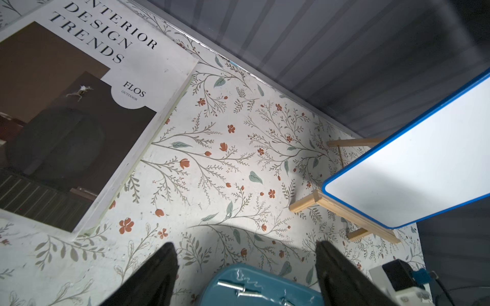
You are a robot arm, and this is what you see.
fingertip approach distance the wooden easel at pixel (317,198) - 15 centimeters
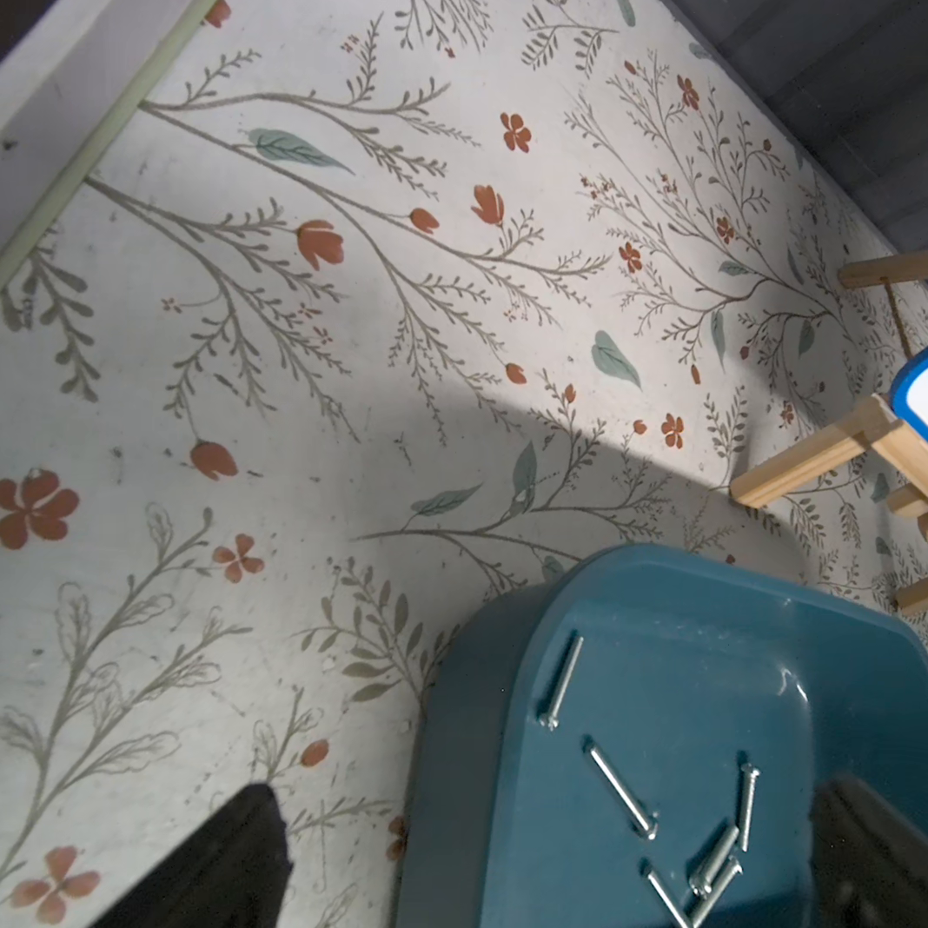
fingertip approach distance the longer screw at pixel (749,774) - 11 centimeters
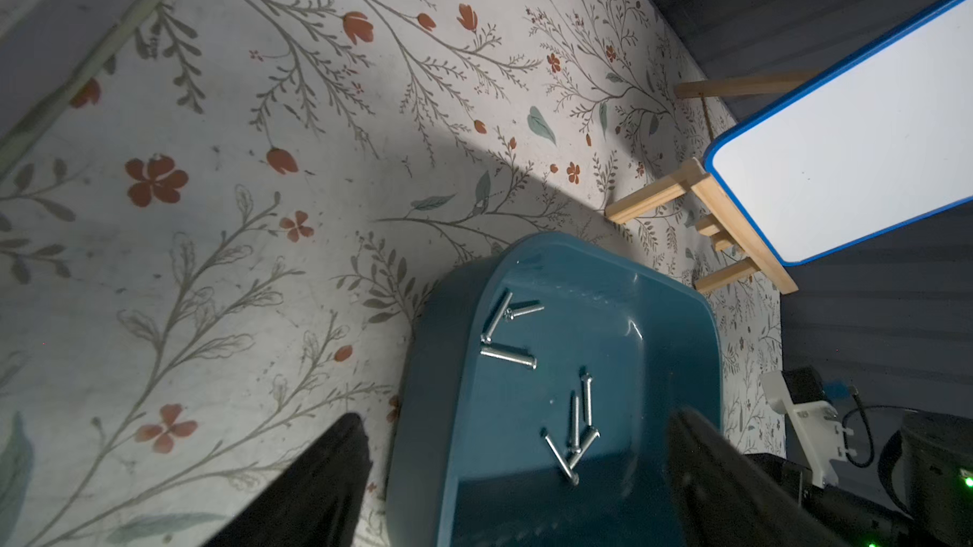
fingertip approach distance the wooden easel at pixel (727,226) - 18 centimeters
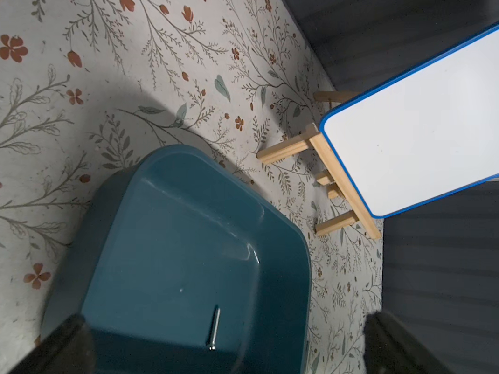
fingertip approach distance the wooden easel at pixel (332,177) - 26 centimeters
